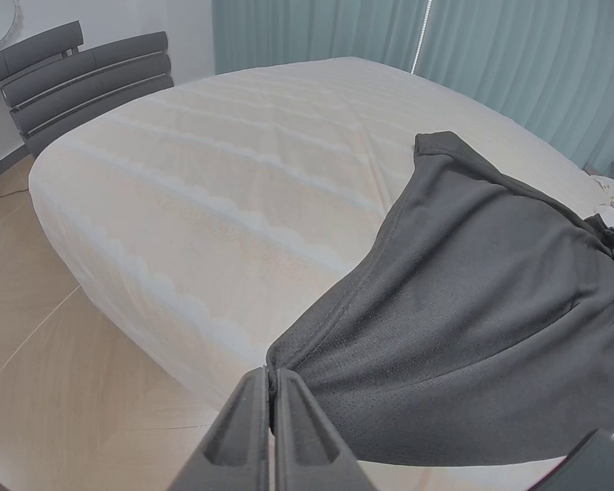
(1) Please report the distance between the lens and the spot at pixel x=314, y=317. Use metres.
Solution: roughly 0.12m
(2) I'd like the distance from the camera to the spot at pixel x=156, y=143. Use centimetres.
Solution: roughly 23cm
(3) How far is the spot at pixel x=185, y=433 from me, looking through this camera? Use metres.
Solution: roughly 0.35m
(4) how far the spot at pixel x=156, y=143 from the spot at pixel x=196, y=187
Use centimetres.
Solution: roughly 11cm
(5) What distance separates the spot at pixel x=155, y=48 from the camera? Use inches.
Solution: roughly 47in
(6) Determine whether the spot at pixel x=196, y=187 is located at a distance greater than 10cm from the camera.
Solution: yes
